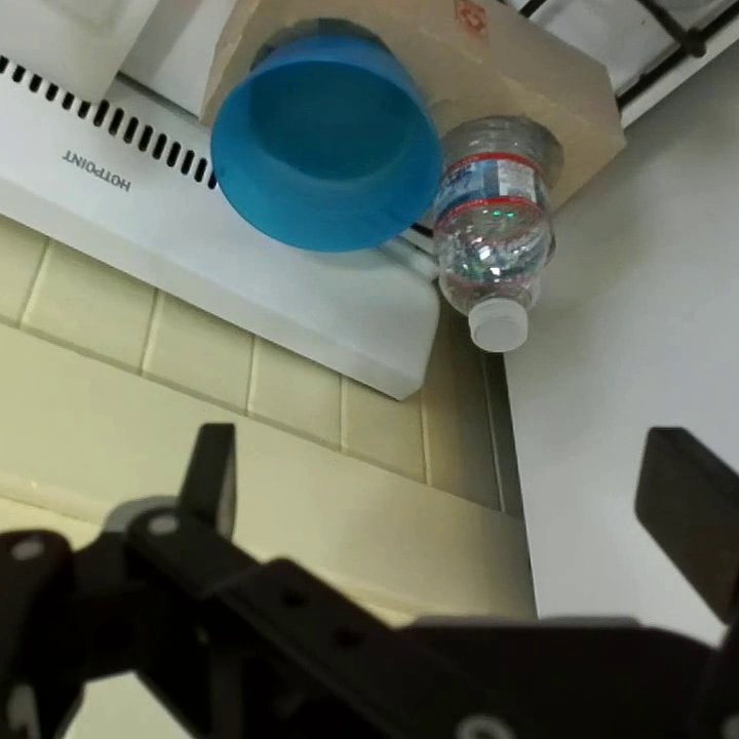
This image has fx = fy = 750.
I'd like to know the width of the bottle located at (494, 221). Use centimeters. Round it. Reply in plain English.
Side to side, the width of the bottle located at (494, 221) is about 6 cm.
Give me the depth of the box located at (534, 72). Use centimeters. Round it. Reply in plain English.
The z-distance from the camera to the box located at (534, 72) is 41 cm.
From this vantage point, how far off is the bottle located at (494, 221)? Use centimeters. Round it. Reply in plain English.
From where the picture was taken, the bottle located at (494, 221) is about 39 cm away.
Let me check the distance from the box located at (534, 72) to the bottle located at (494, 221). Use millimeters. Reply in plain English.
From the box located at (534, 72) to the bottle located at (494, 221) it is 90 mm.
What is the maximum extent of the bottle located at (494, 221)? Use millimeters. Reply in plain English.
The maximum extent of the bottle located at (494, 221) is roughly 128 mm.
